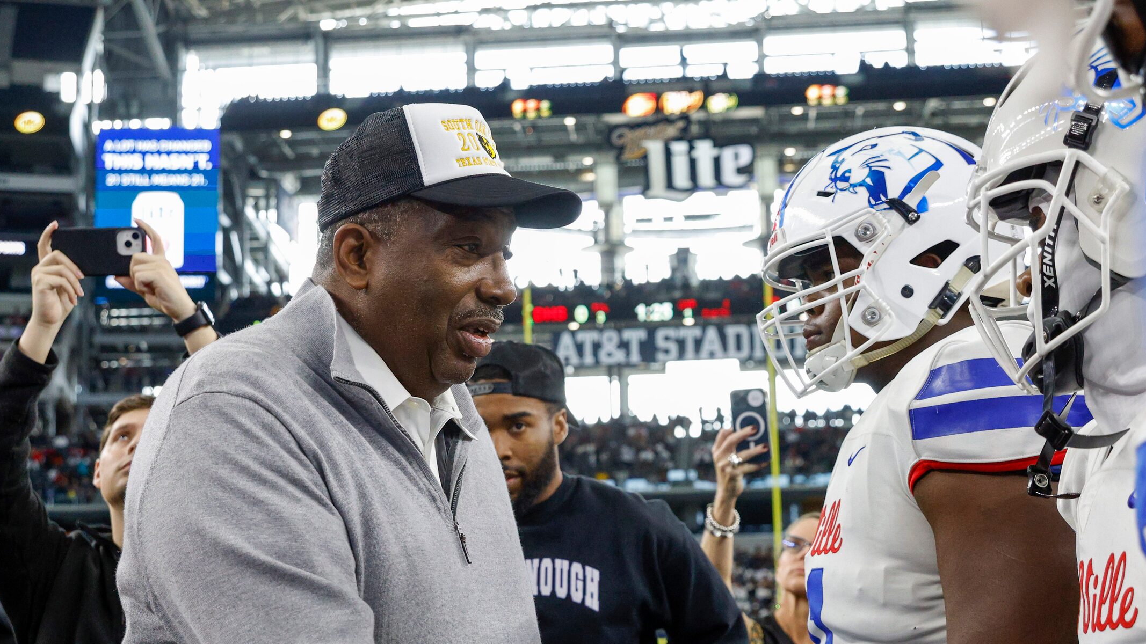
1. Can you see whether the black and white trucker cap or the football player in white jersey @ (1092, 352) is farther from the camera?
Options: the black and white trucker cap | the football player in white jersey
the black and white trucker cap
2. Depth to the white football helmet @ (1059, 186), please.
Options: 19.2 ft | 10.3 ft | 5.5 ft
5.5 ft
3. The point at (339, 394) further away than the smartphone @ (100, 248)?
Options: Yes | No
No
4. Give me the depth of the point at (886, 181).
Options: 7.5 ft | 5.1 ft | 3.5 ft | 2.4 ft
7.5 ft
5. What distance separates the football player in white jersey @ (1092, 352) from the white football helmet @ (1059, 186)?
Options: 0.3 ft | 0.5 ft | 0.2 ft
0.5 ft
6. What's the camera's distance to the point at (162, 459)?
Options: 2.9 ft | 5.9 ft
5.9 ft
